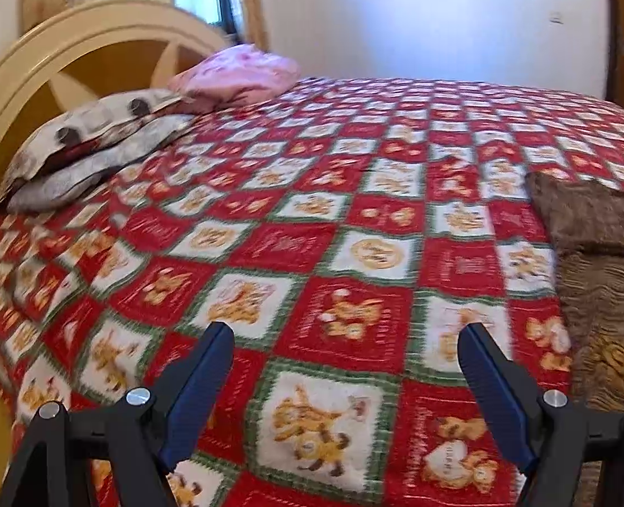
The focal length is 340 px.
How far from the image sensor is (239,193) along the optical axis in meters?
0.49

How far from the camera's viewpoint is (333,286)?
30.2 centimetres

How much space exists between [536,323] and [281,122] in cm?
75.6

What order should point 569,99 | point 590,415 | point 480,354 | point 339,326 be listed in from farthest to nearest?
1. point 569,99
2. point 339,326
3. point 480,354
4. point 590,415

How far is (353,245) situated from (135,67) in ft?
3.95

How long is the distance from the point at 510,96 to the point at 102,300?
129.2cm

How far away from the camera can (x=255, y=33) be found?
5.398ft

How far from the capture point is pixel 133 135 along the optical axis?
0.76 m

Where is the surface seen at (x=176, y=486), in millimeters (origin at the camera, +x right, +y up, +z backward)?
(-99, -164, -189)

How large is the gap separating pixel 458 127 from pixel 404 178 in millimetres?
313

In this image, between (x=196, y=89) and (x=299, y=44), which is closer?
(x=196, y=89)

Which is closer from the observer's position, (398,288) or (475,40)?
(398,288)

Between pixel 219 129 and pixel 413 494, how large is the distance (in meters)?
0.89

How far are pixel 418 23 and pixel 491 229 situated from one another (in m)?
2.13

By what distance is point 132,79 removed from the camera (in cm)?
104.4

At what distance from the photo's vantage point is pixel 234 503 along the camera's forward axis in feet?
0.58

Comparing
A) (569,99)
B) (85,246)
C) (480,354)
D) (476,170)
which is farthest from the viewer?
(569,99)

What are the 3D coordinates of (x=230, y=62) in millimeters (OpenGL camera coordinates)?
(-333, 736, -1176)

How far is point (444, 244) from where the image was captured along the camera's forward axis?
0.34m

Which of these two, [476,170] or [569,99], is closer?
[476,170]

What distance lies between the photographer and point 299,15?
195.9cm

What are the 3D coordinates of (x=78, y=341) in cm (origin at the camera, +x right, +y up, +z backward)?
(-23.5, -9.0, -28.0)

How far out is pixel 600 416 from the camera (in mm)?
57
